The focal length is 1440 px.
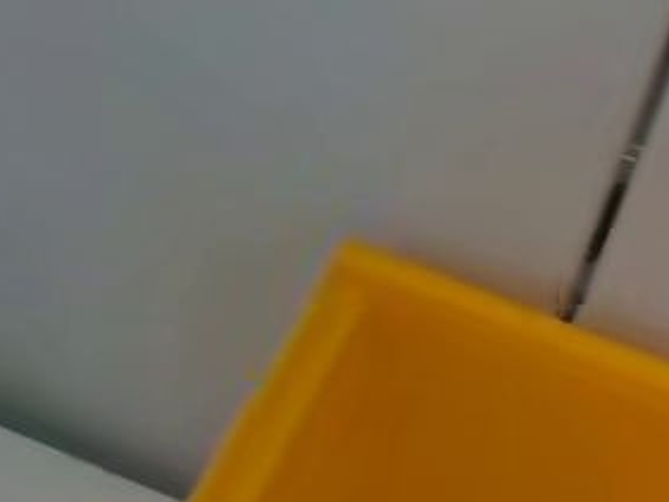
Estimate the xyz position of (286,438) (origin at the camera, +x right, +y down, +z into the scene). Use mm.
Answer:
(-10, 40, 306)

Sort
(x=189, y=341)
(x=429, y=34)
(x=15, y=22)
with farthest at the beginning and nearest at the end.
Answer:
(x=189, y=341)
(x=15, y=22)
(x=429, y=34)

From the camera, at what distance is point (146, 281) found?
1.249ft

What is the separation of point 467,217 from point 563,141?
0.105 feet

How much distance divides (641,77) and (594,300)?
0.062 metres

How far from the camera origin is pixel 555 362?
328 mm

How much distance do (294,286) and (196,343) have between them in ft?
0.132

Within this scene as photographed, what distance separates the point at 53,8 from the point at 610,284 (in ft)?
0.471

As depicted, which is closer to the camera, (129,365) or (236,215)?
(236,215)

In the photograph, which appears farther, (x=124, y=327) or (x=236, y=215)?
(x=124, y=327)

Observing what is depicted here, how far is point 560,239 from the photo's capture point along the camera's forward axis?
326 mm

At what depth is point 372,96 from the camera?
1.048ft

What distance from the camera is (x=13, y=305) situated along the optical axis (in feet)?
1.338

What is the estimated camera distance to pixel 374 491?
1.216 feet

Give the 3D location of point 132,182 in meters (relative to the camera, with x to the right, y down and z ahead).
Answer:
(-0.051, -0.017, 0.360)

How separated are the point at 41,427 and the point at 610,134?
0.212 meters

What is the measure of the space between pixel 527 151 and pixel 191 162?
84 millimetres

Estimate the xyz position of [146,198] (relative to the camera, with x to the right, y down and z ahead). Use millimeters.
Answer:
(-47, -13, 362)

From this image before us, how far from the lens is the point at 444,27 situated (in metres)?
0.303

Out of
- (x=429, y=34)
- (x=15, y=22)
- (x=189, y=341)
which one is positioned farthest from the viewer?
(x=189, y=341)

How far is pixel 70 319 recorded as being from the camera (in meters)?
0.402

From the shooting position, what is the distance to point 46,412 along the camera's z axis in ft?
1.416

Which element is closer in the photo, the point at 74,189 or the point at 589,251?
the point at 589,251
